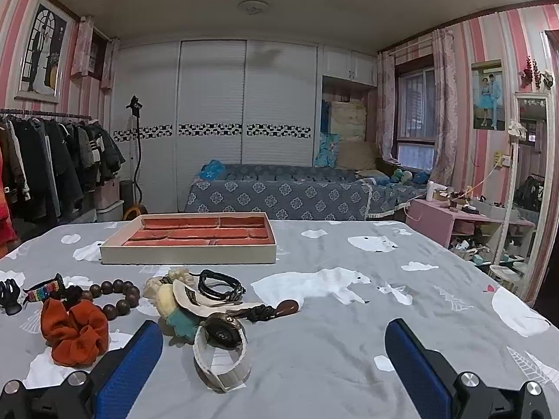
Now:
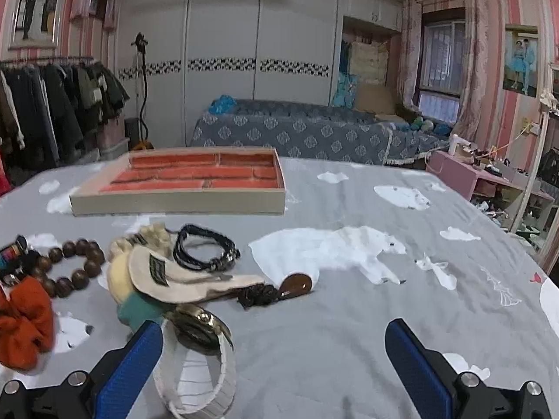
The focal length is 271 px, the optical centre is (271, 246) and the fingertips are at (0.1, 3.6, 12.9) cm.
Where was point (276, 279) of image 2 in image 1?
[273, 304]
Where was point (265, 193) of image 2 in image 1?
[260, 247]
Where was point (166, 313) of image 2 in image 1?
[200, 322]
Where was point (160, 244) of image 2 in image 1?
[186, 283]
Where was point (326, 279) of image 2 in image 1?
[309, 303]
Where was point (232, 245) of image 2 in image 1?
[239, 284]
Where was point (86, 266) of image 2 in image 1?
[127, 298]
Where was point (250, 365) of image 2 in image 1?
[259, 353]
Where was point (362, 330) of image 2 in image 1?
[337, 330]
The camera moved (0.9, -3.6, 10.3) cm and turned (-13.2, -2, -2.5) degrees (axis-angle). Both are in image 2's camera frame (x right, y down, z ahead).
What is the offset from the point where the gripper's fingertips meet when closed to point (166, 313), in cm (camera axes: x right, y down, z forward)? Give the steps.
Same point in image 1: (200, 322)
Lens distortion: small
With the camera's turn undone = (200, 322) rotated by (13.2, 2, 2.5) degrees = (211, 255)
Shift in y = 255 - 313 = -58 px
Pixels from centre = 255 - 246 = 9 px
Depth = (focal length × move down - pixels from centre × move ahead) / shift = (271 × (-3.6) - 9 × 10.3) / (-58) = (-975.6 - 92.7) / (-58) = -1068.3 / (-58) = 18.4 cm
Right of the camera ≈ -7.7 cm
Down from the camera ≈ 4.9 cm
Offset = (right, down, depth) - fingertips = (-7.7, 4.9, 18.4) - (0.1, 3.6, 12.9) = (-7.8, 1.3, 5.5) cm
If I closed now, would that point be between the fingertips? no
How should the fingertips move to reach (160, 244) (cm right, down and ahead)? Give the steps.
Same point in image 1: (186, 283)
Lens distortion: too large to triangulate
Depth ≈ 25.9 cm
Right of the camera ≈ -11.2 cm
Down from the camera ≈ -0.2 cm
Offset = (right, down, depth) - fingertips = (-11.2, -0.2, 25.9) - (0.1, 3.6, 12.9) = (-11.3, -3.8, 13.0) cm
If I closed now, would that point be between the fingertips? no
